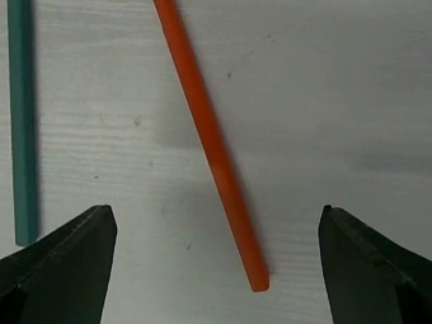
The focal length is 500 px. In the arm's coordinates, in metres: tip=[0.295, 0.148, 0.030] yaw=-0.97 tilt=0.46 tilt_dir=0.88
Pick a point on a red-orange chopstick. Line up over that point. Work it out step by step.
Red-orange chopstick: at (184, 63)
Going straight down, the gripper lands at: (224, 179)
Gap right in the image ≈ -0.013 m
Gap up in the image ≈ 0.040 m
Image right, in the arm's axes = (cos(yaw), sin(yaw)) = (cos(-0.97), sin(-0.97)) = (0.565, -0.825)
Image up, in the arm's axes = (-sin(yaw), cos(yaw)) = (0.825, 0.565)
Move = gap right · image right + gap up · image up = -0.013 · (0.565, -0.825) + 0.040 · (0.825, 0.565) = (0.026, 0.033) m
Target = tip + move = (0.295, 0.148) + (0.026, 0.033) = (0.321, 0.181) m
Distance to move = √(0.026² + 0.033²) = 0.042 m
Lined up before the move (within 0.02 m)? 0.042 ≥ 0.02, so no
